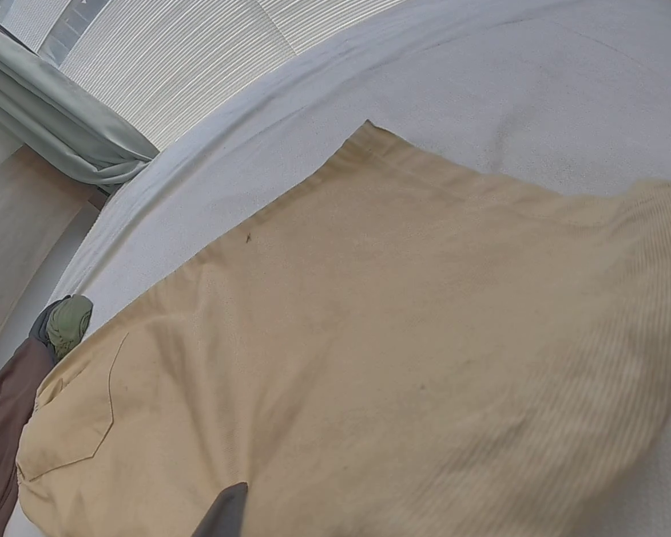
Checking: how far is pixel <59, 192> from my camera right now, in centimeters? ~88.5 centimeters
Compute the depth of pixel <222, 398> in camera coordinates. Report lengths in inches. ~4.7 inches
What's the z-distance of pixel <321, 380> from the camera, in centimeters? ~10.9 centimeters
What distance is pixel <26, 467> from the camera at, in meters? ~0.107 meters
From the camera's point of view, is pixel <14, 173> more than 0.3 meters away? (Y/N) Y
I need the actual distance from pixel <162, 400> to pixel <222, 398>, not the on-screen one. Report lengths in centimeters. ~4.5 centimeters
